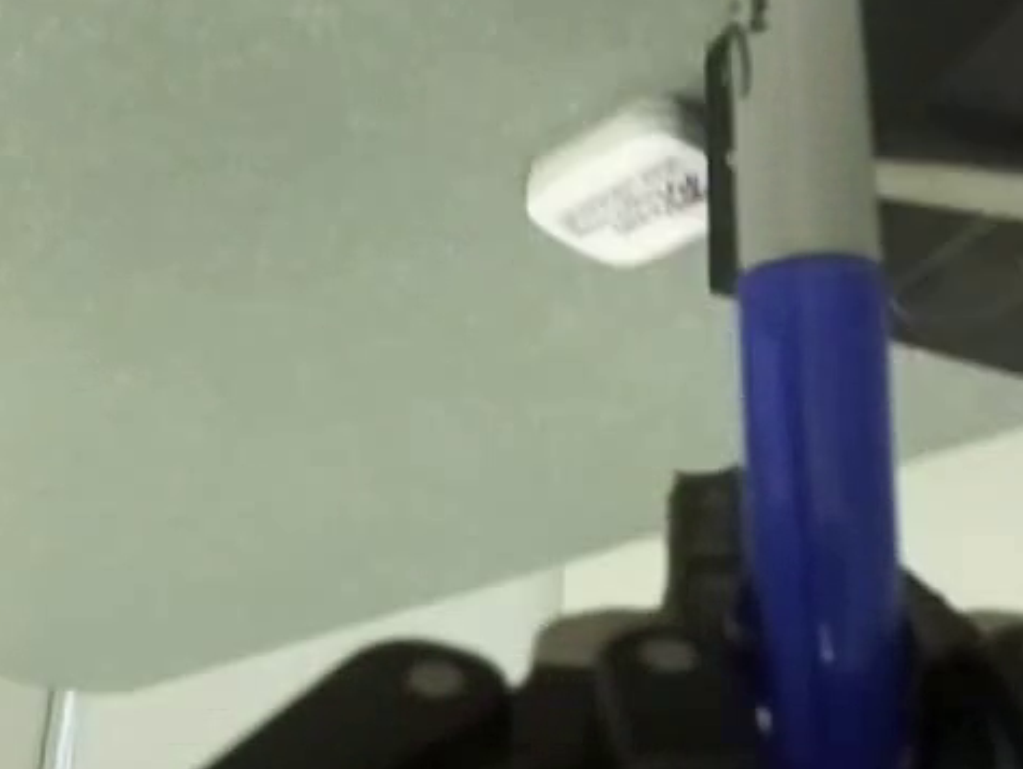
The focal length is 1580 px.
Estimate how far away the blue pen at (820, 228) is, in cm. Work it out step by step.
Physical size ≈ 1.2 cm
Edges: (737, 234), (877, 225)
Size in the image = √((877 - 737)² + (234 - 225)²) = 140 px
Distance from the camera = focal length · physical size / size in the image = 1580 · 1.2 / 140 = 13.5 cm
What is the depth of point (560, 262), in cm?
51.6
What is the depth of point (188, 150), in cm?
47.4
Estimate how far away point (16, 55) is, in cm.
43.7
